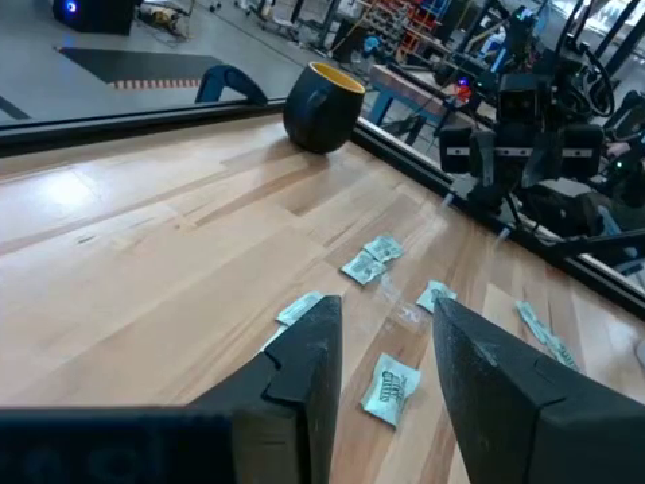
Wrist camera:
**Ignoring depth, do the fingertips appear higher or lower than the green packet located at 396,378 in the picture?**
higher

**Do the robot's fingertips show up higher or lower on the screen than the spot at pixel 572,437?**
higher

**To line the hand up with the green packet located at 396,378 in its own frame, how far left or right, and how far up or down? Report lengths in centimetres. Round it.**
right: 2 cm, down: 15 cm

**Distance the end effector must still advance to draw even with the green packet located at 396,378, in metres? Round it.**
0.18 m

